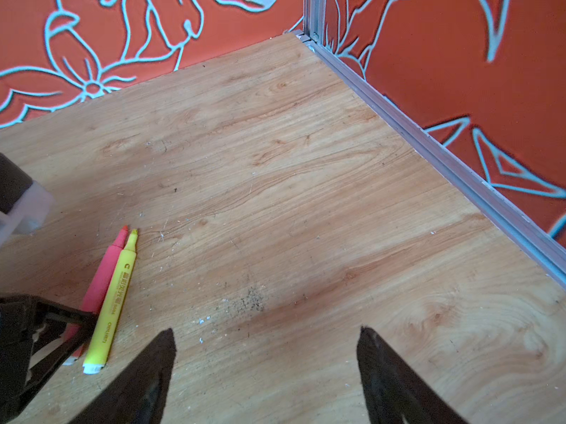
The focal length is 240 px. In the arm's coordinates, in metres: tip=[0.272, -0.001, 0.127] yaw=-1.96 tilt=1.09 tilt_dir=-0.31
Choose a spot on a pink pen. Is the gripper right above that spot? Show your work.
Pink pen: at (91, 304)
Where the gripper would land: (287, 363)
Error right in the image ≈ -0.177 m
Error up in the image ≈ 0.046 m
Image right, in the arm's axes = (cos(yaw), sin(yaw)) = (cos(-1.96), sin(-1.96)) = (-0.379, -0.925)
Image up, in the arm's axes = (-sin(yaw), cos(yaw)) = (0.925, -0.379)
Move = error right * image right + error up * image up = -0.177 * (-0.379, -0.925) + 0.046 * (0.925, -0.379) = (0.110, 0.146) m
New position = tip + move = (0.272, -0.001) + (0.110, 0.146) = (0.382, 0.145) m
Length of the move = sqrt(0.110^2 + 0.146^2) = 0.183 m
Lined up (within 0.02 m)? 0.183 >= 0.02, so no
